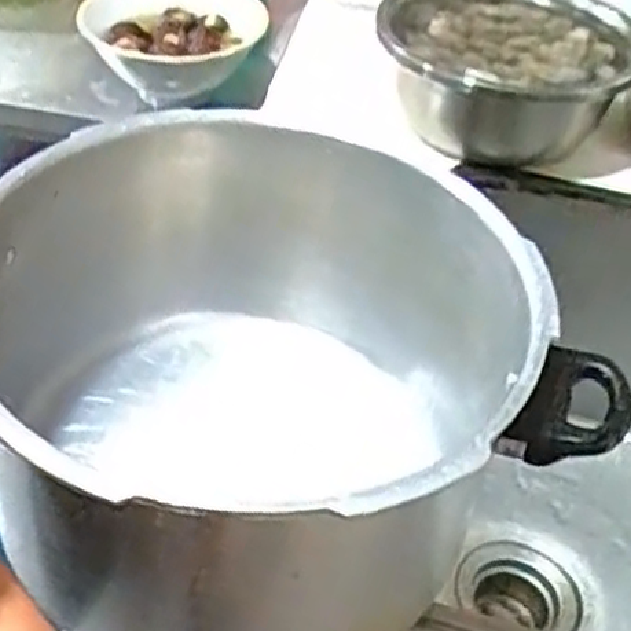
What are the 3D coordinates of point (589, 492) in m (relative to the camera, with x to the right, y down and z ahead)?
(0.276, 0.180, 0.999)

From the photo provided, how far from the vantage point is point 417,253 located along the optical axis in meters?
0.599

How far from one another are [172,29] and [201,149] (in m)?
0.498

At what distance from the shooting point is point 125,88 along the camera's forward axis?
3.334 ft

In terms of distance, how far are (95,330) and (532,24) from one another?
520mm

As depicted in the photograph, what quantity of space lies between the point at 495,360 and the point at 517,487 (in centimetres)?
44.5

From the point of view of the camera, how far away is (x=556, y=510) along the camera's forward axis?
0.979 m

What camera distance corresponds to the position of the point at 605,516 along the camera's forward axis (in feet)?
3.203

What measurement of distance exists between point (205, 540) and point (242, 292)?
11.73 inches

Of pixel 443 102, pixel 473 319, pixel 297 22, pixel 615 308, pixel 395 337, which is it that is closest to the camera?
pixel 473 319

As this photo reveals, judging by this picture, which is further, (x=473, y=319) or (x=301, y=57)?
(x=301, y=57)

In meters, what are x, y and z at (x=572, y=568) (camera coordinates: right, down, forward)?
(0.241, 0.238, 0.927)

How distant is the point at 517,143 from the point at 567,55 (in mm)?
111

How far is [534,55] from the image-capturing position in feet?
2.833

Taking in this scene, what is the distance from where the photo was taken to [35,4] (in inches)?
47.35

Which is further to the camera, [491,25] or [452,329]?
[491,25]

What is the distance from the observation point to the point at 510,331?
1.849ft

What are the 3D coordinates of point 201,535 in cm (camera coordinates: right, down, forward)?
(-4.6, 8.9, 38.8)

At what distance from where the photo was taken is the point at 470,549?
967mm

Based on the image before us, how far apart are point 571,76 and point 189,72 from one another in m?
0.397

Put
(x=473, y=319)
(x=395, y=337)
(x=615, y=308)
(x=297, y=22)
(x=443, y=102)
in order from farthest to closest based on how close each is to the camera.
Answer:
(x=297, y=22) > (x=615, y=308) > (x=443, y=102) > (x=395, y=337) > (x=473, y=319)

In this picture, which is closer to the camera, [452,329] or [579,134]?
[452,329]

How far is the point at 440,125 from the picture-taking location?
2.885ft
